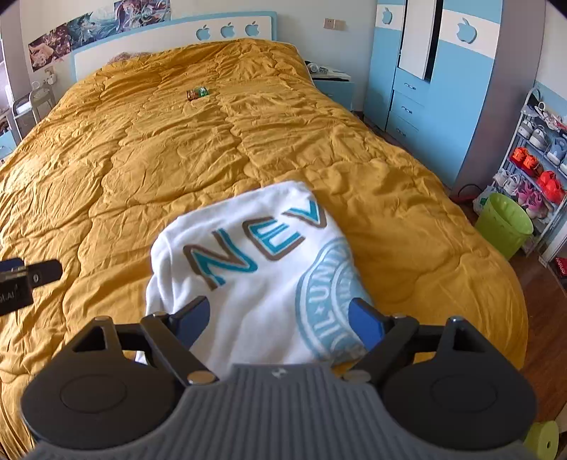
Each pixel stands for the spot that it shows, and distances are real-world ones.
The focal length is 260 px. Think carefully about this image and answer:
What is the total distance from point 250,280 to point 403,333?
230mm

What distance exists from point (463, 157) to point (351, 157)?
1100 mm

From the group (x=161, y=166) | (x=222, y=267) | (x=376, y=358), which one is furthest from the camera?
(x=161, y=166)

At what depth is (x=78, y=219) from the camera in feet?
1.424

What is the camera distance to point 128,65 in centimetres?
116.3

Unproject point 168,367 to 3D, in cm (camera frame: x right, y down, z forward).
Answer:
(-3.1, 3.6, 6.2)

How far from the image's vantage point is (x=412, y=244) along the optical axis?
36.6 centimetres

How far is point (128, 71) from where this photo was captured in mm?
1165

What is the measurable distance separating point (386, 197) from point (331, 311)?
0.290m

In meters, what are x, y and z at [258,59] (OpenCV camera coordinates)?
(-0.130, -1.063, 1.313)

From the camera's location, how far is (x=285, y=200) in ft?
1.388

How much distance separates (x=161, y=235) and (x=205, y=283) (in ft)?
0.377

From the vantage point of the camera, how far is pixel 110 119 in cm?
91.9

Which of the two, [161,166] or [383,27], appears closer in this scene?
[161,166]

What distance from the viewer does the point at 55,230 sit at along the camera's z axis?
0.420m

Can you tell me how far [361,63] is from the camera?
1.808 metres

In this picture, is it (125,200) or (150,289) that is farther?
(125,200)

